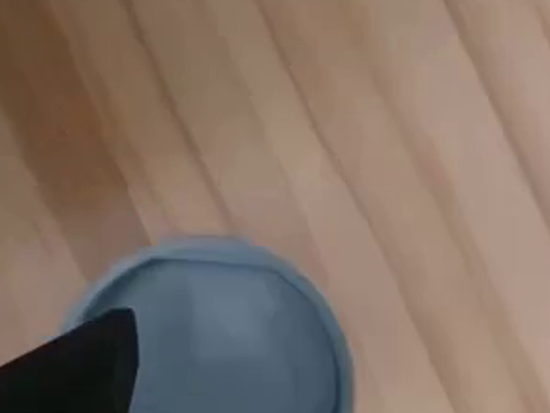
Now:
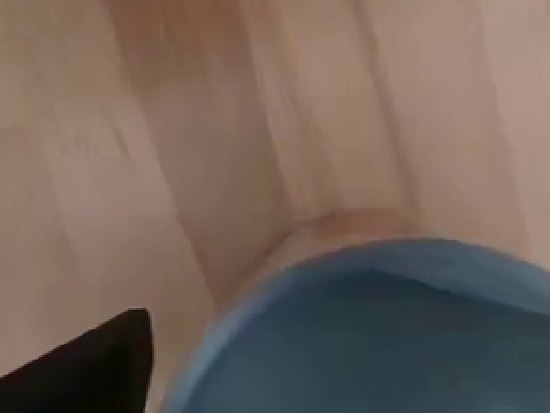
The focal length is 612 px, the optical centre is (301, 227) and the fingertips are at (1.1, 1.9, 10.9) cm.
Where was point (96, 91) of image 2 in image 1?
[29, 218]
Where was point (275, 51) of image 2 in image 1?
[144, 181]
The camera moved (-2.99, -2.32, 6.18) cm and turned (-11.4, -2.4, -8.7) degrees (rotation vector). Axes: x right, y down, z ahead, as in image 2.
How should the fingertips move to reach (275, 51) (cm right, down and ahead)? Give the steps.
Match in image 1: (144, 181)
Lens distortion: small
Without the rotation = (144, 181) rotated by (11.4, 2.4, 8.7) degrees = (184, 34)
Disparity in x = 184 - 275 = -91 px
Pixels from centre = 184 - 301 = -117 px
Depth = (focal length * move right - pixels from centre * move ahead) / disparity = (612 * (-2.99) - (-117) * 6.18) / (-91) = (-1829.88 - (-723.06)) / (-91) = -1106.82 / (-91) = 12.2 cm
Right of the camera = (x - centre x) * depth / focal length = (275 - 301) * 12.2 / 612 = -0.5 cm
Down from the camera = (y - centre y) * depth / focal length = (51 - 227) * 12.2 / 612 = -3.5 cm
Offset = (right, down, depth) - fingertips = (-0.5, -3.5, 12.2) - (1.1, 1.9, 10.9) = (-1.6, -5.4, 1.3) cm
If I closed now, would that point be between the fingertips? no
